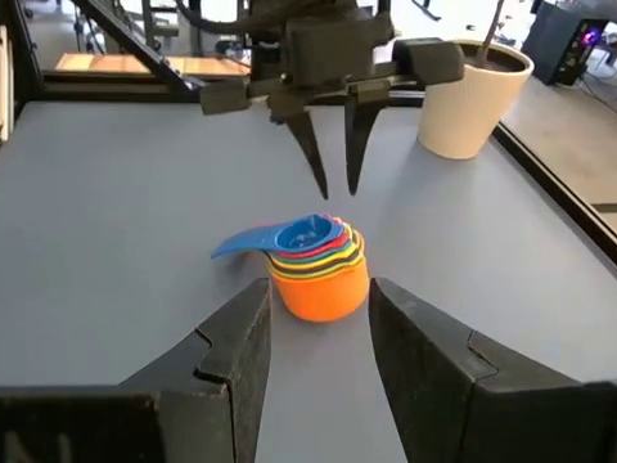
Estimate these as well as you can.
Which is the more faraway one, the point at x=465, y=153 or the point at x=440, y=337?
The point at x=465, y=153 sits farther back.
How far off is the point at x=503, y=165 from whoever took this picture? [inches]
Close to 26.2 in.
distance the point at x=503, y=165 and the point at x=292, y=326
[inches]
About 18.2 in, straight-line.
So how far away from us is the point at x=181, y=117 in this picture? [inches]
It's about 25.6 in away.
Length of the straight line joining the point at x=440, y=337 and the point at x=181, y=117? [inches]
It comes to 25.4 in.
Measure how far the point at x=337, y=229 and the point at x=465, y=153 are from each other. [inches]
Estimated: 15.3 in.
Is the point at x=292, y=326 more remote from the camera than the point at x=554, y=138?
no
